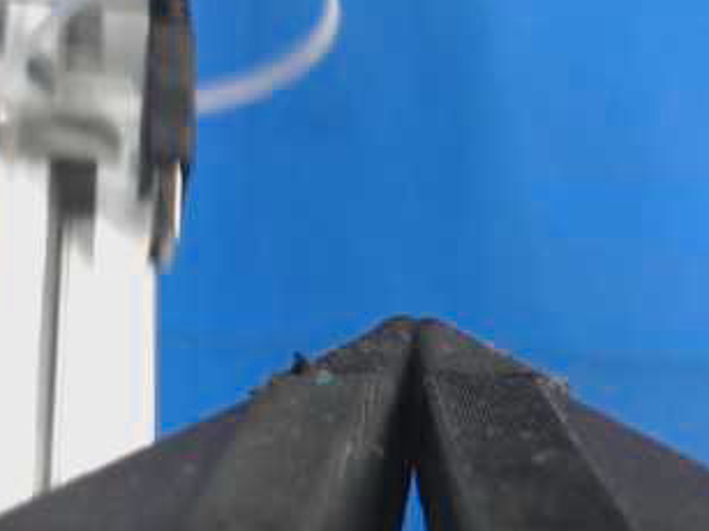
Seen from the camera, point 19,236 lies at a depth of 26.2 centimeters.
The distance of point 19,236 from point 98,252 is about 1.4 centimeters.
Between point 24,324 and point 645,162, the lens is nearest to point 24,324.
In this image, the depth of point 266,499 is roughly 8.9 centimeters.
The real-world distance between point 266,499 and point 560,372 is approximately 21.8 centimeters.
